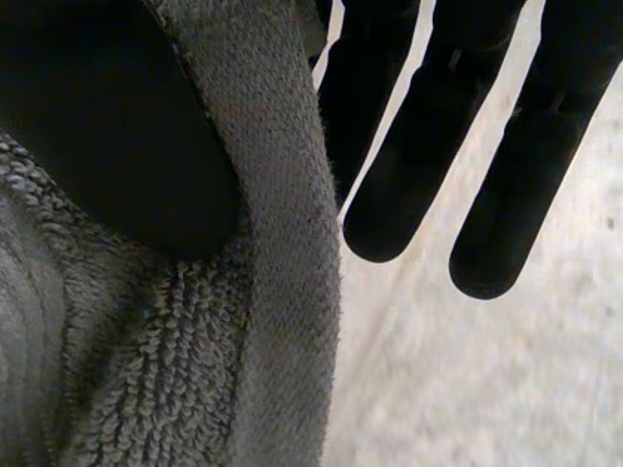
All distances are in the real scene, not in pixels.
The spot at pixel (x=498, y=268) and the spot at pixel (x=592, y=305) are 20.8cm apart.
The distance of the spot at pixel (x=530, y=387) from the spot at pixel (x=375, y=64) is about 20.3cm.
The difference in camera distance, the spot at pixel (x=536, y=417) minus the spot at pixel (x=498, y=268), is 14.7cm.
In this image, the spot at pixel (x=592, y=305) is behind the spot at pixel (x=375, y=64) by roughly 16.7cm.
